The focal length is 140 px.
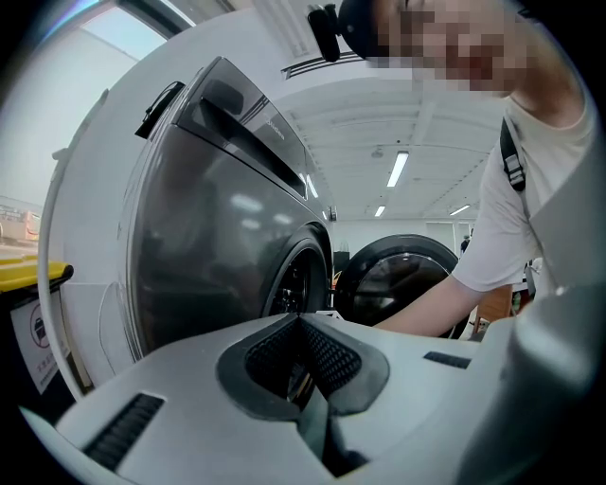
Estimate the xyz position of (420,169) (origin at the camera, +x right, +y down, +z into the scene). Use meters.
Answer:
(2.609, -1.643, 2.337)

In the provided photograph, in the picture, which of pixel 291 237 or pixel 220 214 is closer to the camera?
pixel 220 214

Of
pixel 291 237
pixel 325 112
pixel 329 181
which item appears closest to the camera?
pixel 291 237

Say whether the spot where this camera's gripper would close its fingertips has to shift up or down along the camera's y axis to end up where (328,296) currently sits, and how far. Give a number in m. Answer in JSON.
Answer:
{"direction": "down", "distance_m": 0.139}

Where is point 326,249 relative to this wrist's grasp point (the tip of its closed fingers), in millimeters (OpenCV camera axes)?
(74, -38, 340)

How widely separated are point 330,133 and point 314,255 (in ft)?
7.91

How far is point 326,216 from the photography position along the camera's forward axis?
0.43 meters

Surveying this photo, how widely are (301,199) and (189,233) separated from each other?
7.21 inches

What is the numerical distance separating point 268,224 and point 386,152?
304.9cm

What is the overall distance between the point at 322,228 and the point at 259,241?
0.818 ft

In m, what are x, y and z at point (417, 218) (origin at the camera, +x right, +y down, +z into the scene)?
(5.062, -1.150, 5.143)

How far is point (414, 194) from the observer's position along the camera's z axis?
3.41 meters

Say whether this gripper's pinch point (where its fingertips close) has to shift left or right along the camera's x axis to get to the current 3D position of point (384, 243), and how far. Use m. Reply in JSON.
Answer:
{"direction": "right", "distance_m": 0.273}

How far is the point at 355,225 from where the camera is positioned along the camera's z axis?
19.011 feet

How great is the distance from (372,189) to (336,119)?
2419 mm

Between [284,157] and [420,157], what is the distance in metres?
3.38

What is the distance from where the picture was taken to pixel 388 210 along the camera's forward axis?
4879mm

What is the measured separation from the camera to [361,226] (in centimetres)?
572.9

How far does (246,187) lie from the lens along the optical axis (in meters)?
0.13

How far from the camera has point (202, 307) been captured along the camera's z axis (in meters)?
0.09

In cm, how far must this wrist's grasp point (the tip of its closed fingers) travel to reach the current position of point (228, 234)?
9.1

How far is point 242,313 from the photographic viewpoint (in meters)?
0.12

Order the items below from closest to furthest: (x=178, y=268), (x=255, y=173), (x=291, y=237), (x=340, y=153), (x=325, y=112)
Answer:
(x=178, y=268) < (x=255, y=173) < (x=291, y=237) < (x=325, y=112) < (x=340, y=153)

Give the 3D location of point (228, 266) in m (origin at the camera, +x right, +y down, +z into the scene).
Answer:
(-0.058, 0.018, 0.109)

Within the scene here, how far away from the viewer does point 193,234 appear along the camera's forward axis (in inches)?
3.24

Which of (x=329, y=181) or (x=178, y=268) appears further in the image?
(x=329, y=181)

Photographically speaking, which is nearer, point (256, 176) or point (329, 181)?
point (256, 176)
